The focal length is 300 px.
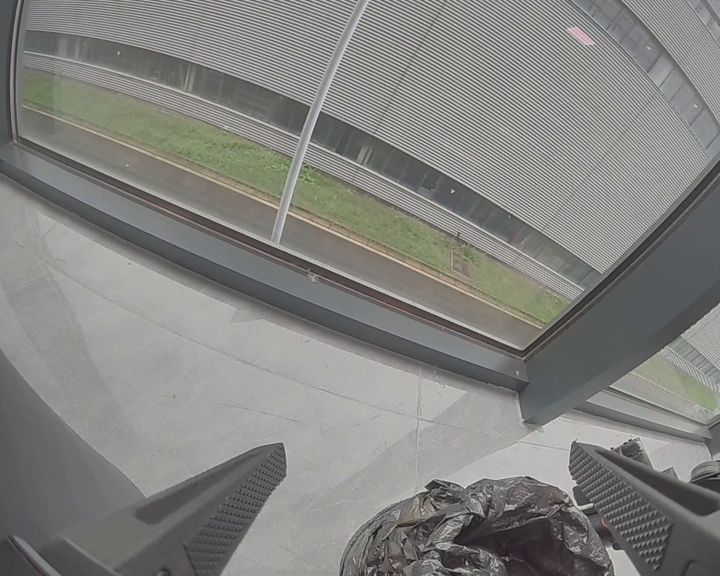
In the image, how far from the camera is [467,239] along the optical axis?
0.497 meters

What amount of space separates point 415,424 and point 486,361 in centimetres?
21.3

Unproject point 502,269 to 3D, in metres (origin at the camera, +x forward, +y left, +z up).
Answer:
(0.521, -0.262, 0.035)

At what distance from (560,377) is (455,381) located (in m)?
0.219

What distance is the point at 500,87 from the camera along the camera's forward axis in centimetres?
33.6

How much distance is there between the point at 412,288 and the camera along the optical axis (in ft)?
1.914

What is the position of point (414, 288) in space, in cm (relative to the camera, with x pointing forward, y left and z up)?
(58.3, -10.6, -0.1)

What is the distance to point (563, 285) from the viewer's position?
20.19 inches

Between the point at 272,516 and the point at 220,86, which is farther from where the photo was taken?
the point at 220,86

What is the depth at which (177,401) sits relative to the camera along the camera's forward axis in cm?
37.7

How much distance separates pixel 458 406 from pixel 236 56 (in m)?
0.695

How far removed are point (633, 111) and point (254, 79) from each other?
0.563 metres

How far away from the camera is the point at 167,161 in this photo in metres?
0.492

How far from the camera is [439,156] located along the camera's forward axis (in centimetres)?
41.9

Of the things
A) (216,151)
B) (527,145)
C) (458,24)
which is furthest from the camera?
(216,151)

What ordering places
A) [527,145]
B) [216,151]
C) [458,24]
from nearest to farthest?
[458,24] < [527,145] < [216,151]

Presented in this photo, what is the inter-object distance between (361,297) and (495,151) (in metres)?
0.345

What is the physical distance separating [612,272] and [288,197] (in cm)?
61.9

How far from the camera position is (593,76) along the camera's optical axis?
11.23 inches

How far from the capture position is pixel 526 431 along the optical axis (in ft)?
1.781

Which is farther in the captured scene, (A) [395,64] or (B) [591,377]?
(B) [591,377]

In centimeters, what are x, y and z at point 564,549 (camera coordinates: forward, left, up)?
(19.0, -18.8, -26.2)

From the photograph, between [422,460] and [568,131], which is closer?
[568,131]
